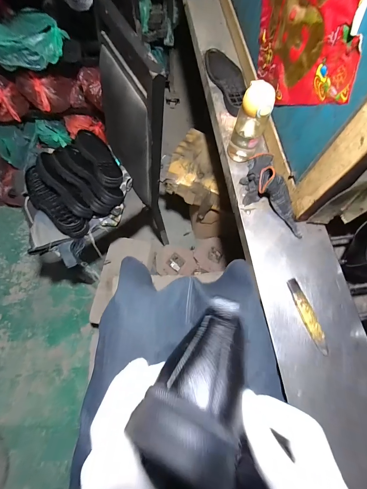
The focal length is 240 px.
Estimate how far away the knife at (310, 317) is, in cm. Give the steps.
Edge pixels: (291, 279), (326, 355)
Actual size across the line of sight ≈ 18.3 cm
Size in pixels = √((326 - 291)² + (355 - 279)²) = 84 px
Depth = focal length × actual size / size in pixels = 240 × 18.3 / 84 = 52.3 cm
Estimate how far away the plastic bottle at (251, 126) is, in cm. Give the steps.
Edge pixels: (265, 81), (238, 162)
Actual size across the line of sight ≈ 21.1 cm
Size in pixels = √((265 - 238)² + (162 - 81)²) = 85 px
Depth = focal length × actual size / size in pixels = 240 × 21.1 / 85 = 59.6 cm
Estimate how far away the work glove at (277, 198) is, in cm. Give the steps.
Edge pixels: (270, 154), (294, 235)
Actual size across the line of sight ≈ 21.2 cm
Size in pixels = √((294 - 270)² + (235 - 154)²) = 84 px
Depth = focal length × actual size / size in pixels = 240 × 21.2 / 84 = 60.6 cm
